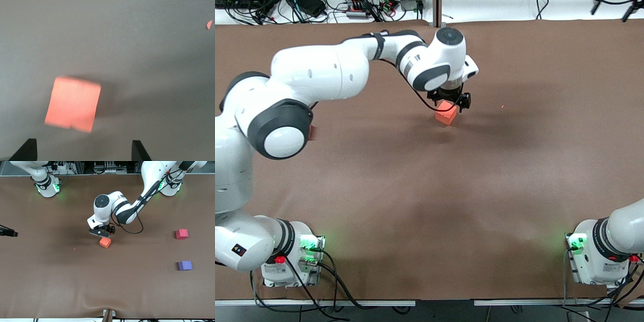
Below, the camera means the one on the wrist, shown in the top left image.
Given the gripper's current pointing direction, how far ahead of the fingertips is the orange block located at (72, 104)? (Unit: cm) 4.3 centimeters
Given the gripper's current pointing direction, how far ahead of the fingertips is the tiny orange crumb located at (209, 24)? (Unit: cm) 9.9 centimeters
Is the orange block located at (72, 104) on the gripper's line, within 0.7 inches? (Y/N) N
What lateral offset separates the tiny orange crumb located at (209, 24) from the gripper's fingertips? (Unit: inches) right by 7.4 inches
